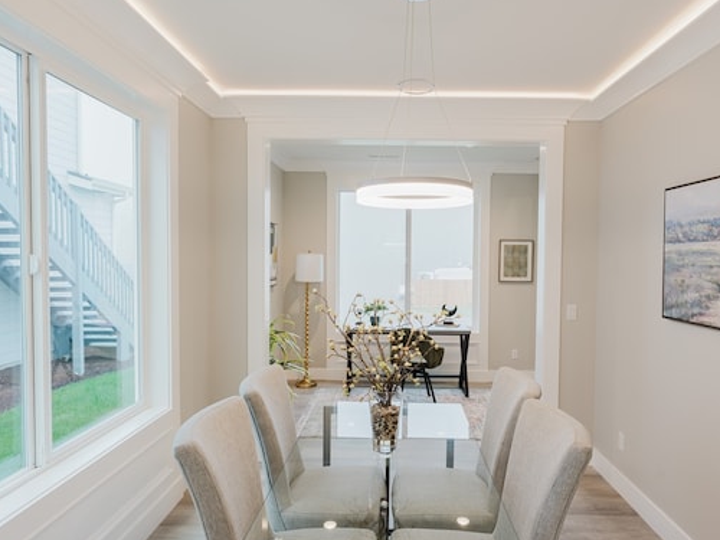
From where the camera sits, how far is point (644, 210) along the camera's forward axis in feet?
8.85

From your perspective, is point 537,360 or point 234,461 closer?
point 234,461

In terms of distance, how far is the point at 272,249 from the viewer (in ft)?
17.6

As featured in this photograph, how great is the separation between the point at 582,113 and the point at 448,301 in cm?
308

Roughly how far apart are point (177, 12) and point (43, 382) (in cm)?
174

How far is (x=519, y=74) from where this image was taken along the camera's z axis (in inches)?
113

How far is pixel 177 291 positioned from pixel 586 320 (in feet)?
9.23

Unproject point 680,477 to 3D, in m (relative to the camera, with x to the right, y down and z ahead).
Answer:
(1.65, 1.07, 2.30)

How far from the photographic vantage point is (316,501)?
6.31 feet

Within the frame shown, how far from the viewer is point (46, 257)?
1.99m

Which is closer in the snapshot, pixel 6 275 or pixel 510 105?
pixel 6 275

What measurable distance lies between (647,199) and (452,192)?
54.6 inches

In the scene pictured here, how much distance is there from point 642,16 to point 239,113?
100 inches

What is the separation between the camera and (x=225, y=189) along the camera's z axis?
3491mm

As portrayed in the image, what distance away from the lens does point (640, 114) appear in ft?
9.07

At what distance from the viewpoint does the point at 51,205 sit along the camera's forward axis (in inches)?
81.0

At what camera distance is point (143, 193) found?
9.20ft

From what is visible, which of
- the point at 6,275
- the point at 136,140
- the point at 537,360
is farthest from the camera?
the point at 537,360

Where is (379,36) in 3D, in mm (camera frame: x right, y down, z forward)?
(106, -1207, 2438)

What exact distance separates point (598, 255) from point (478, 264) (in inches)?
93.5

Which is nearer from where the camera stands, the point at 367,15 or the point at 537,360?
the point at 367,15

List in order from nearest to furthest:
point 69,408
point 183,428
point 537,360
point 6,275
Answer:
point 183,428 → point 6,275 → point 69,408 → point 537,360

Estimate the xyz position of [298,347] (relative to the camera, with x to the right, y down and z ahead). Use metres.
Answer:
(-0.73, 0.95, 5.74)
